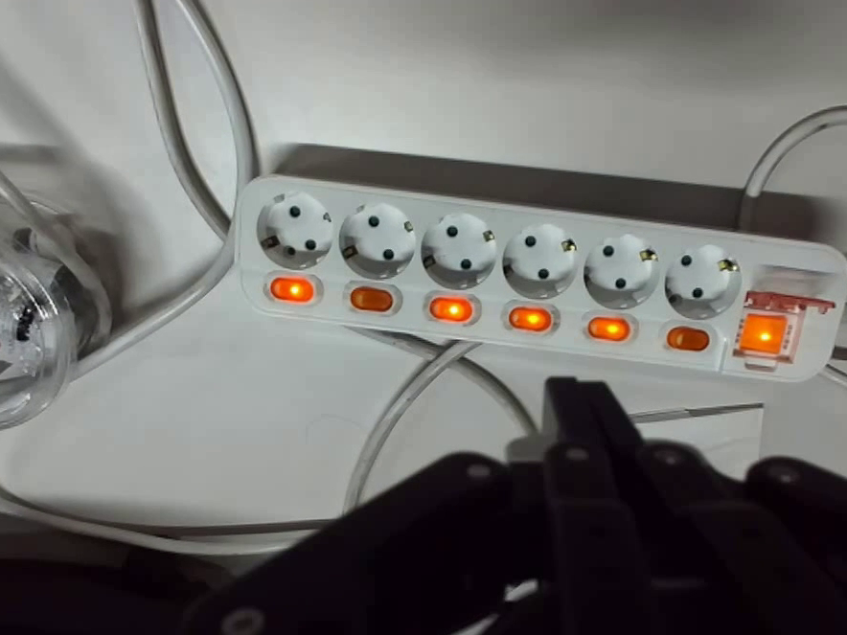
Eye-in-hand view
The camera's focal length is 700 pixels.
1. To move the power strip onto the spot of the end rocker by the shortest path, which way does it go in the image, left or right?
Left.
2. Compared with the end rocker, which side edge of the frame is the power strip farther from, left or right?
Left.
